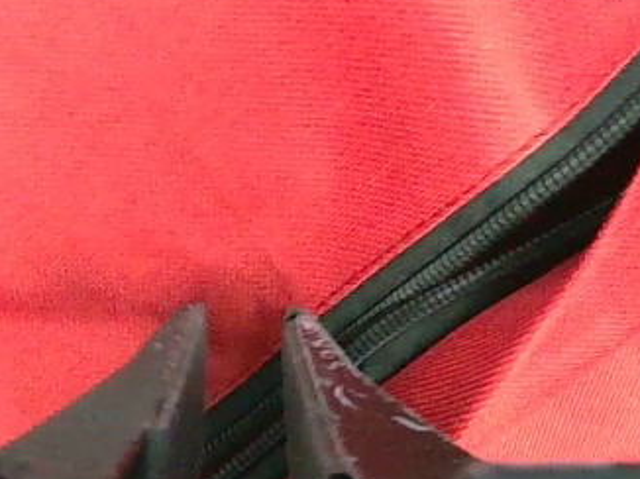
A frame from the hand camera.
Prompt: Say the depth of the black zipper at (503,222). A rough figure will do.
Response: ~0.15 m.

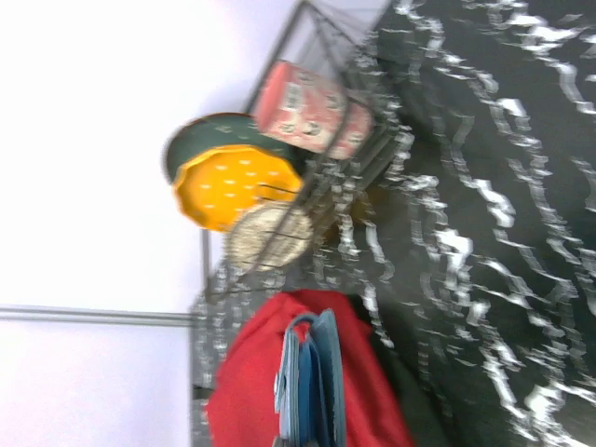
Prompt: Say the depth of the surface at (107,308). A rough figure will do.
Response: ~0.89 m.

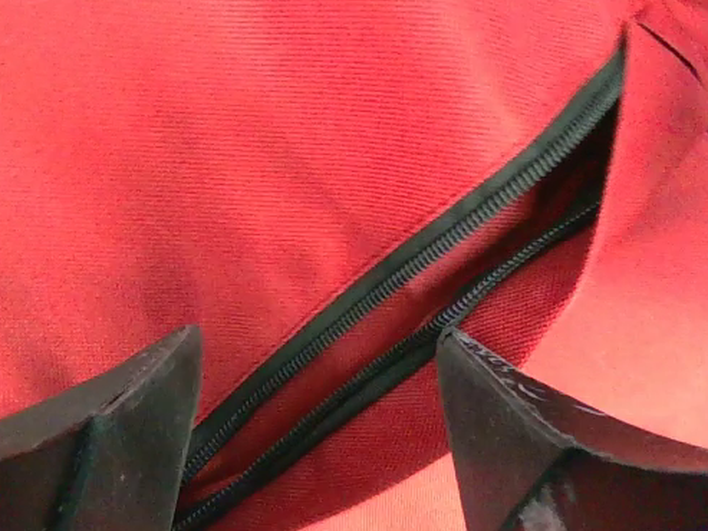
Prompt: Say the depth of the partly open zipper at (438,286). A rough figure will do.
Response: ~0.17 m.

